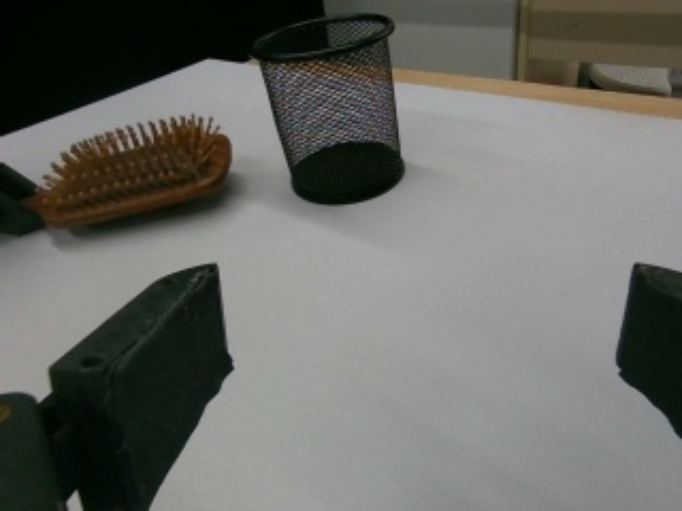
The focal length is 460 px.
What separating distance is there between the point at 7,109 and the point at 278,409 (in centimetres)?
135.7

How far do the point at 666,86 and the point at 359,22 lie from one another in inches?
67.90

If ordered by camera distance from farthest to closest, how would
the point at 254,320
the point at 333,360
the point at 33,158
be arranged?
the point at 33,158, the point at 254,320, the point at 333,360

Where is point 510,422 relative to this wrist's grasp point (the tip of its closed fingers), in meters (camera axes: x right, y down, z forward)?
(0.044, 0.056, 0.055)

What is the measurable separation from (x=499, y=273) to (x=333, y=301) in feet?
0.28

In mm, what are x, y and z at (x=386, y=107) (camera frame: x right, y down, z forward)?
(29, -92, 286)

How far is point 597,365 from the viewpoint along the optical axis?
177mm

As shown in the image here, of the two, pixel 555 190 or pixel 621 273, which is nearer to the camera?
pixel 621 273

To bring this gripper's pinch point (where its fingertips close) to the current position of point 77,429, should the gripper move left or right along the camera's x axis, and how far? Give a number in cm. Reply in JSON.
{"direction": "left", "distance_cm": 5.3}

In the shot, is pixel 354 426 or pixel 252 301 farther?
pixel 252 301

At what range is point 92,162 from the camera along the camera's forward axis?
34.0 cm

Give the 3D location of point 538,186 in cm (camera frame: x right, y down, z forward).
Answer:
(12.6, -4.4, 28.6)

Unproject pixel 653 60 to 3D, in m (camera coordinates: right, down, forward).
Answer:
(0.848, -0.531, 1.180)

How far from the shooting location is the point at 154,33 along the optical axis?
141.3 centimetres

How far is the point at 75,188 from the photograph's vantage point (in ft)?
1.08

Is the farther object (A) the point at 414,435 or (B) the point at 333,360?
(B) the point at 333,360

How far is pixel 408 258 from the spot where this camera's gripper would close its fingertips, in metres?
0.14

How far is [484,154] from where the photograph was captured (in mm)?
332

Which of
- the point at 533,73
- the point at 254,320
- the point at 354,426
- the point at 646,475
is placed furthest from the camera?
the point at 533,73

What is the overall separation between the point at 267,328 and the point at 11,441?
0.566 feet

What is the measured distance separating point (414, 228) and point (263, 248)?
0.300 ft

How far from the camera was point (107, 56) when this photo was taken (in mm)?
1342

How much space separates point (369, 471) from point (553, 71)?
1715mm

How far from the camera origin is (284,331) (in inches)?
8.85

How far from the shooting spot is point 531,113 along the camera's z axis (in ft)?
1.23

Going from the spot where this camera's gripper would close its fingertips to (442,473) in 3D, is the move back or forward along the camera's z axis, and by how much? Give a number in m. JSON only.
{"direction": "forward", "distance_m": 0.045}

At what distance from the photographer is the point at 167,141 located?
0.34 m
